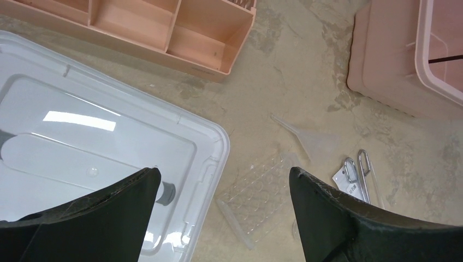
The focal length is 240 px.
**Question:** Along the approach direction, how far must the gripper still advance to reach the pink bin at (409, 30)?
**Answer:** About 24.8 cm

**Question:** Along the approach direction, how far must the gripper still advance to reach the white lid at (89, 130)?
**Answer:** About 10.3 cm

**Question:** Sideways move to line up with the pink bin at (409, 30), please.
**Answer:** Right: 25.5 cm

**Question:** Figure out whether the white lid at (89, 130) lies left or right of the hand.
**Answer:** Left

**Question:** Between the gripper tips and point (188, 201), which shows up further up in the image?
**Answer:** The gripper tips

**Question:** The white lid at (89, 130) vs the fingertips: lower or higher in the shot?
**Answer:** Higher

